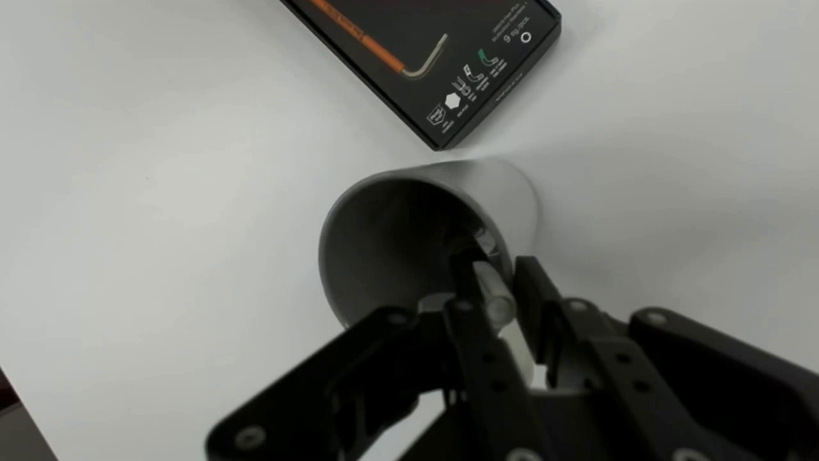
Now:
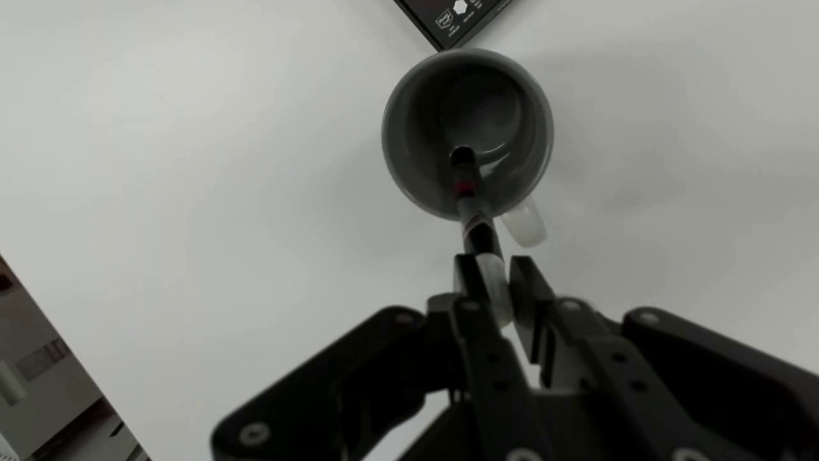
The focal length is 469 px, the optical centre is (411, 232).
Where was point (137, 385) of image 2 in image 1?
out of view
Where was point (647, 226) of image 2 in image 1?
hidden
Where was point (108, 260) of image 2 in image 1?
[100, 381]
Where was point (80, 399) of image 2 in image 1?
out of view
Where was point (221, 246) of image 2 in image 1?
[214, 364]
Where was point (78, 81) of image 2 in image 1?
[72, 199]
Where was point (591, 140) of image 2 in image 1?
[620, 236]
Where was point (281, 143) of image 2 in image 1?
[273, 252]
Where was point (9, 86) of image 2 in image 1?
[10, 207]
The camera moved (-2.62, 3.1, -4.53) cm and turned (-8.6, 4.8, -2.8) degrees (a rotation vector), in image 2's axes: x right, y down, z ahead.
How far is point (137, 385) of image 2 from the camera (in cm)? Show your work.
Match in image 1: out of view, so can't triangulate
Depth ≈ 53.1 cm
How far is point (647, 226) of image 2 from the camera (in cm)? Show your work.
Match in image 1: hidden, so can't triangulate
Depth ≈ 35.9 cm
